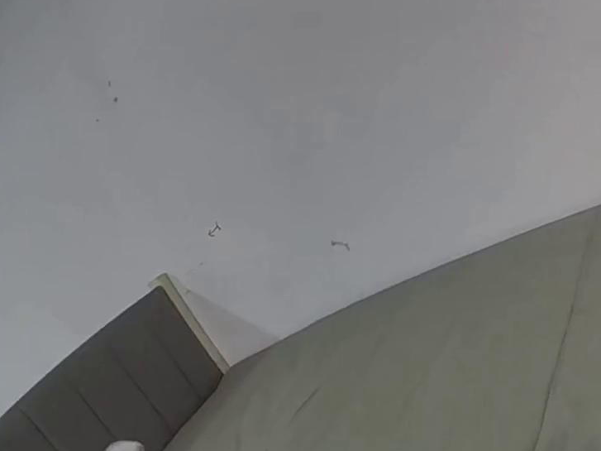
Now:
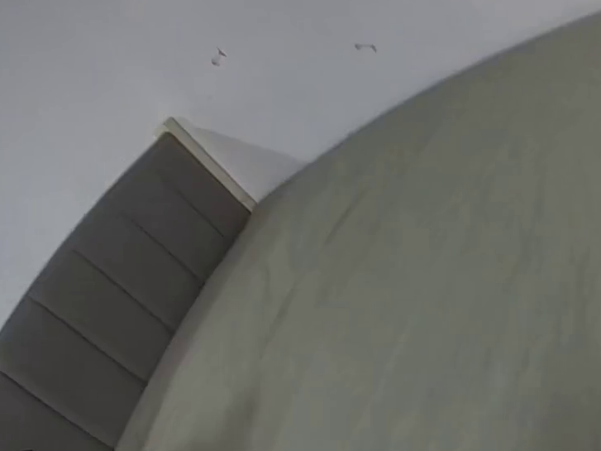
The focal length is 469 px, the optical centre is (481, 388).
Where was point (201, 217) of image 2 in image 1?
[179, 371]
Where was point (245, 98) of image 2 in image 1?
[232, 270]
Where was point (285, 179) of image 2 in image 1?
[257, 351]
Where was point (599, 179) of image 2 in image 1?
[503, 390]
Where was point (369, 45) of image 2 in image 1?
[343, 241]
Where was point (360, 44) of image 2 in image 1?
[335, 240]
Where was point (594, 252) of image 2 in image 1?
[489, 450]
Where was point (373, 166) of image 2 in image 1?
[335, 355]
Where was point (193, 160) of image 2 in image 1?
[179, 317]
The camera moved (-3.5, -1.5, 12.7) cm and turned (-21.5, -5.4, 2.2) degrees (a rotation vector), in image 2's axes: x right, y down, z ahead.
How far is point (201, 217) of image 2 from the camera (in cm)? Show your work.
Match in image 1: (179, 371)
Lens distortion: too large to triangulate
Estimated depth ≈ 104.9 cm
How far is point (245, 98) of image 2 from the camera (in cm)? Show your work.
Match in image 1: (232, 270)
Lens distortion: too large to triangulate
Estimated depth ≈ 96.4 cm
